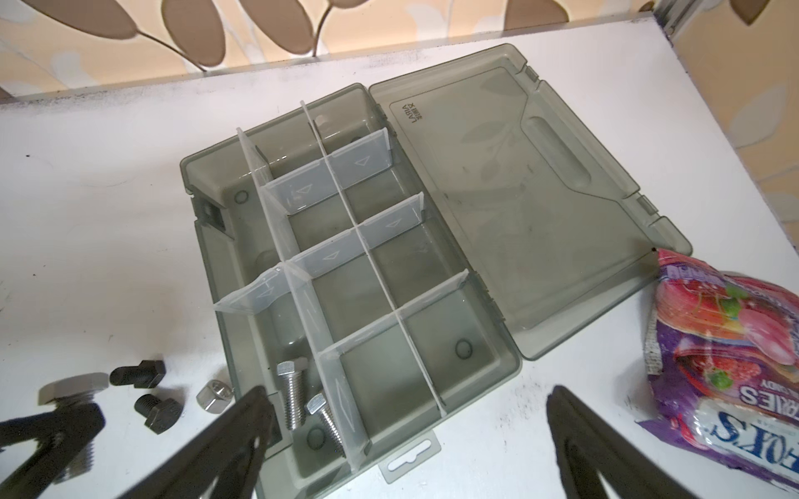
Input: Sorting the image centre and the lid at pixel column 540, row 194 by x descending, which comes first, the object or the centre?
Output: the object
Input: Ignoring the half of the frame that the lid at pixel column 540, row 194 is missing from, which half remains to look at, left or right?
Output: right
